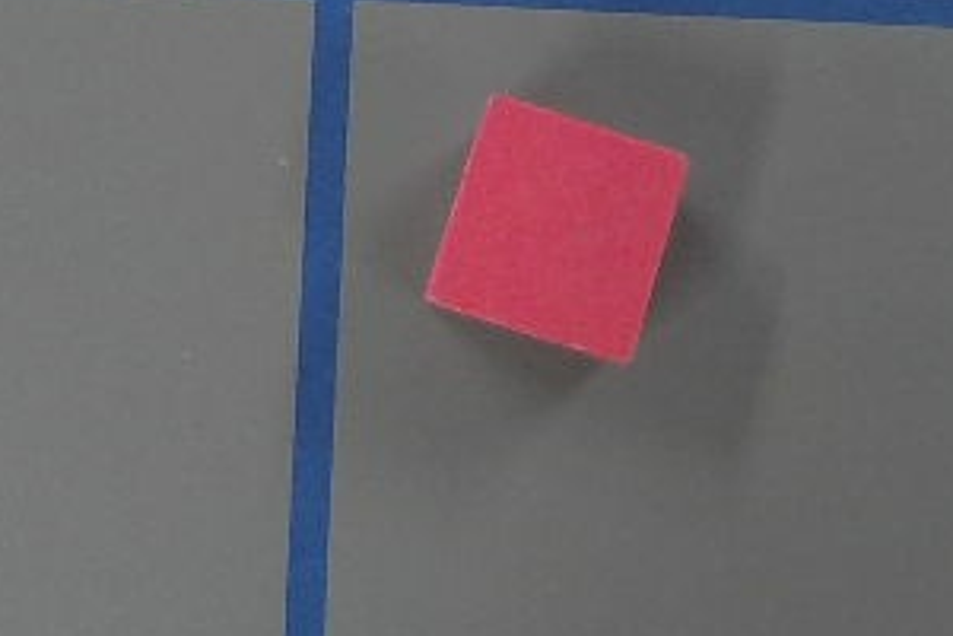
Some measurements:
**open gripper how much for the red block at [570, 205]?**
~1.9 in.

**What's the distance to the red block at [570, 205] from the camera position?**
~13.3 in.

